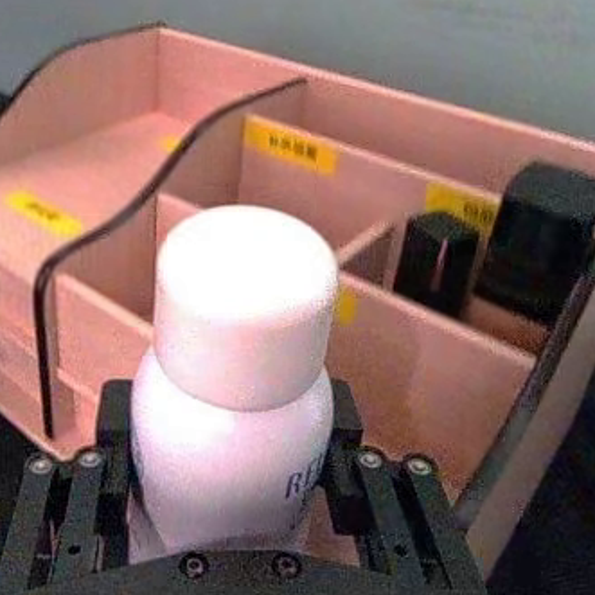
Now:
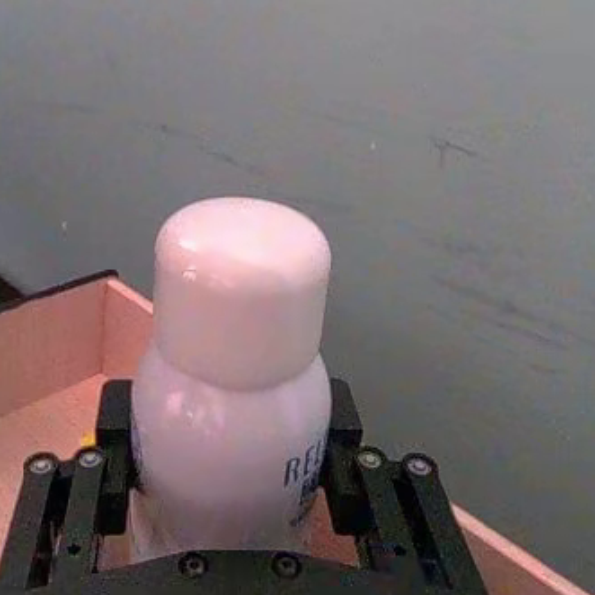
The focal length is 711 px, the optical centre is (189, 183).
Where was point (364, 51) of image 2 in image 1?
out of view
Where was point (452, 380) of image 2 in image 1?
[428, 79]
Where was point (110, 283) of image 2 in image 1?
[162, 31]
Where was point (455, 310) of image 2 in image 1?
[428, 21]
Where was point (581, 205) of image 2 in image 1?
out of view
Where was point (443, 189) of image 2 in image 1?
out of view
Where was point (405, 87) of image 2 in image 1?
out of view
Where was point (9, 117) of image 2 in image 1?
out of view
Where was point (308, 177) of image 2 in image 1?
out of view
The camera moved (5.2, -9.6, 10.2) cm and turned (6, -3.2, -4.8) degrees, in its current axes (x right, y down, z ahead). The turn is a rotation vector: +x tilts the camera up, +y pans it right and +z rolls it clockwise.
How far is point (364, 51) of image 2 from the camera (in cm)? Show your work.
Match in image 1: out of view, so can't triangulate
Depth ≈ 32.4 cm
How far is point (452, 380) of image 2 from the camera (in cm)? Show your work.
Match in image 1: (428, 79)
Lens distortion: small
Corrected for the turn = (428, 79) rotated by (-6, 3.2, 4.8) degrees = (476, 175)
Disparity in y = 175 - 380 = -205 px
Pixels from centre = 175 - 183 = -8 px
Depth = (focal length · move down - pixels from centre · move ahead) / disparity = (711 · (-9.6) - (-8) · 10.2) / (-205) = (-6825.6 - (-81.6)) / (-205) = -6744 / (-205) = 32.9 cm
